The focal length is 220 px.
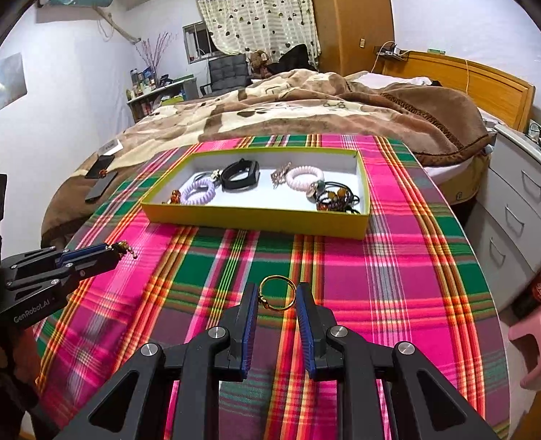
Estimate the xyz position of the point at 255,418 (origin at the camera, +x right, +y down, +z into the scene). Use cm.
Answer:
(-1.1, 12.9, 10.3)

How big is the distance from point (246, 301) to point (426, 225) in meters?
0.226

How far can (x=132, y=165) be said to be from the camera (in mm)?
671

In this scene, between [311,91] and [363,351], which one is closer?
[363,351]

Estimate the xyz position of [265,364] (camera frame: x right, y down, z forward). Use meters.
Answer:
(-0.004, 0.102, 0.135)

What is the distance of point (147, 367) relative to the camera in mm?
54

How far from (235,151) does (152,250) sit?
204 millimetres

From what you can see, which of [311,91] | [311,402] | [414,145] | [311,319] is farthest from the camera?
[311,91]

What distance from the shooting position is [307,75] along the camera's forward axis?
4.011 ft

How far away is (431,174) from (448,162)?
0.289 feet

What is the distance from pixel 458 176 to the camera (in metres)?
0.533

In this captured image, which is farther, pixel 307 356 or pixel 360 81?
pixel 360 81

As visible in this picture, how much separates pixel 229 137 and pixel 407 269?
0.647 meters

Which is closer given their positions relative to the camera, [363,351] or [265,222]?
[363,351]

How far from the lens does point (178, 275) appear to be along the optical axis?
0.207 metres

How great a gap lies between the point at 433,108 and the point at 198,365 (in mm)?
970

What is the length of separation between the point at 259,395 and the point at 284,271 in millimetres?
110

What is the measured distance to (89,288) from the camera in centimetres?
20.2

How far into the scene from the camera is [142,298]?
18.8 cm

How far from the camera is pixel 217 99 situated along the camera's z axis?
1223 mm

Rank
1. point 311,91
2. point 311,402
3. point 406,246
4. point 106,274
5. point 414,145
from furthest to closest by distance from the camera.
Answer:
point 311,91 → point 414,145 → point 106,274 → point 406,246 → point 311,402

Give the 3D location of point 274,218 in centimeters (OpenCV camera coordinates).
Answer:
(0.4, -0.1, 22.3)

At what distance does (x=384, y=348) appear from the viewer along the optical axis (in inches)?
2.66
